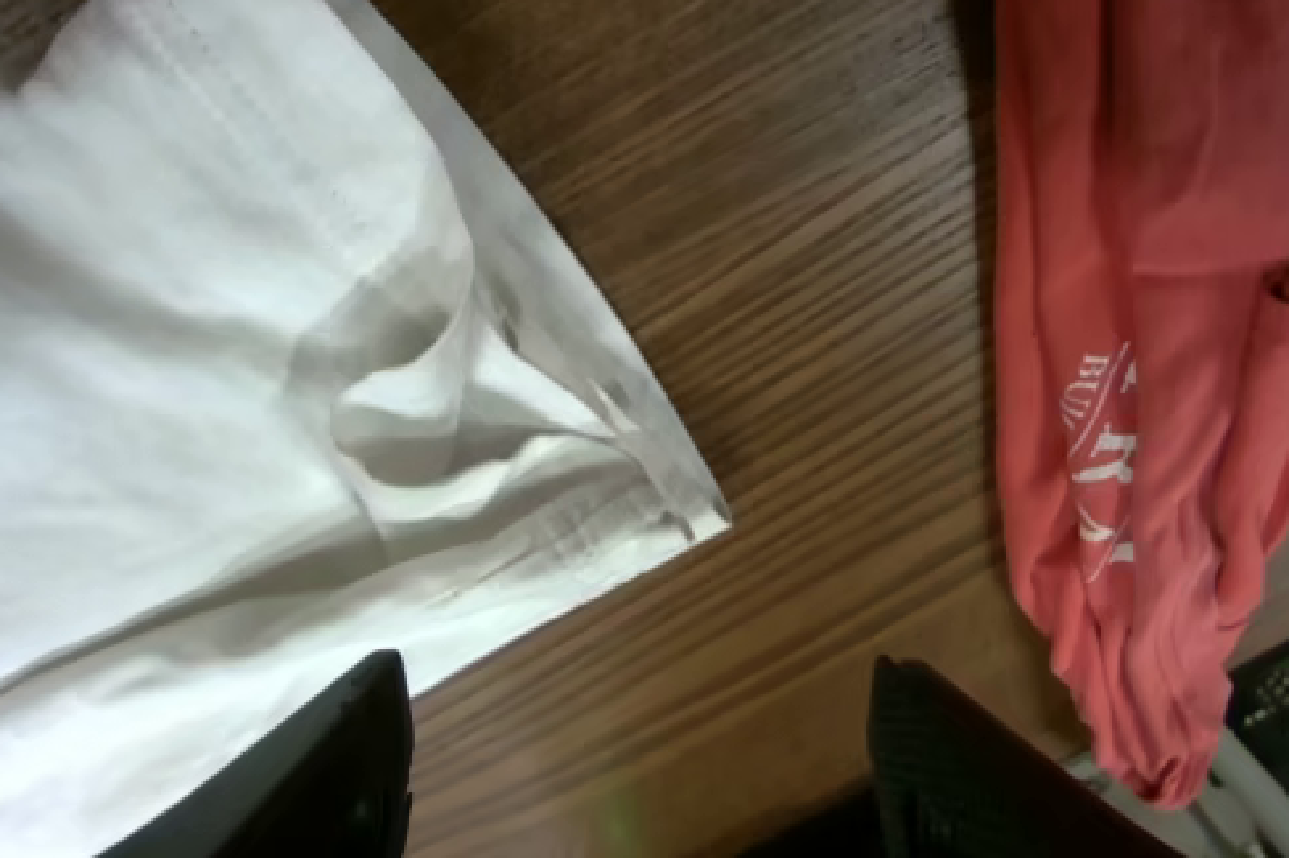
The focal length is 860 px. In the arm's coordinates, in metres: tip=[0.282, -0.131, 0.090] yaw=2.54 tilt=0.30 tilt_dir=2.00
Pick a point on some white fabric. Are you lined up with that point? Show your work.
White fabric: at (254, 434)
Going straight down, the gripper lands at: (538, 297)
Offset right in the picture ≈ -0.061 m
Offset up in the picture ≈ -0.026 m
Picture right, in the arm's axes = (cos(yaw), sin(yaw)) = (cos(2.54), sin(2.54)) = (-0.824, 0.566)
Picture up, in the arm's axes = (-sin(yaw), cos(yaw)) = (-0.566, -0.824)
Move = offset right · picture right + offset up · picture up = -0.061 · (-0.824, 0.566) + (-0.026) · (-0.566, -0.824) = (0.065, -0.013) m
Target = tip + move = (0.282, -0.131) + (0.065, -0.013) = (0.347, -0.144) m
Distance to move = √(0.065² + (-0.013)²) = 0.066 m
Lined up (within 0.02 m)? 0.066 ≥ 0.02, so no
